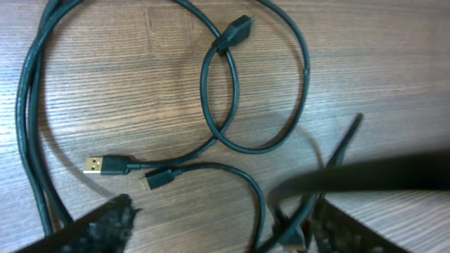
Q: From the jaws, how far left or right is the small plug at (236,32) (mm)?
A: Right: 10 mm
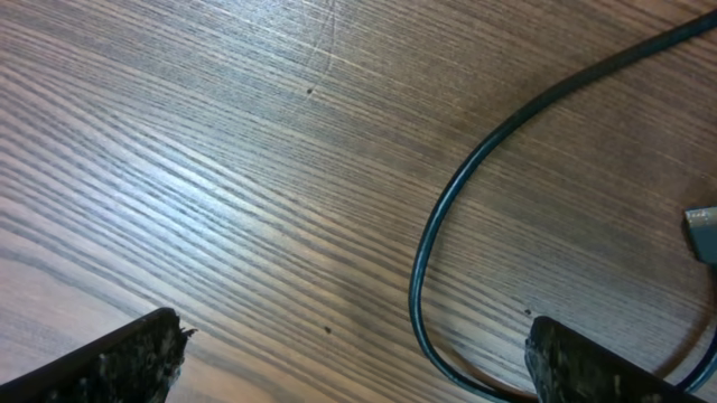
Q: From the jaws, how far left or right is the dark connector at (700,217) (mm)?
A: Right: 145 mm
